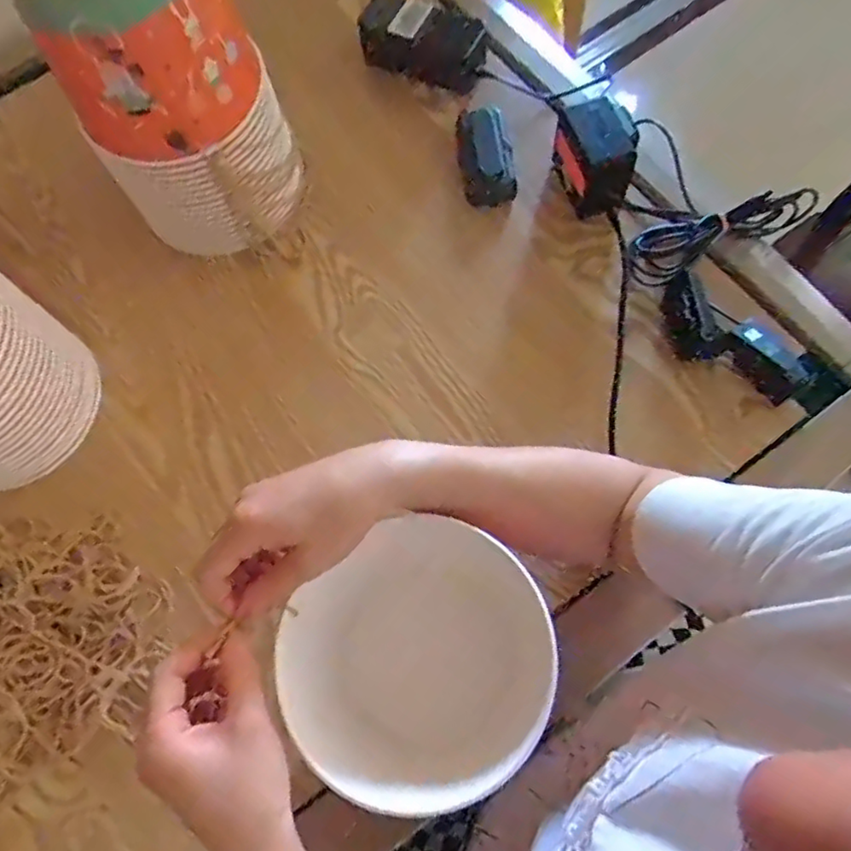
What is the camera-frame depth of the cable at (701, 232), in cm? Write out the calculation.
Edge pixels: (625, 208), (818, 193)
Real size across the view: about 18.1 cm
Size in pixels = sqrt((818 - 625)^2 + (208 - 193)^2) = 194 px
Focal length: about 630 px
Depth = focal length * real size / size in pixels = 630 * 18.1 / 194 = 58.8 cm
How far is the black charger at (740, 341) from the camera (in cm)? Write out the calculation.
Edge pixels: (665, 285), (803, 389)
Real size across the view: about 15.0 cm
Size in pixels = sqrt((803 - 665)^2 + (389 - 285)^2) = 173 px
Depth = focal length * real size / size in pixels = 630 * 15.0 / 173 = 54.6 cm
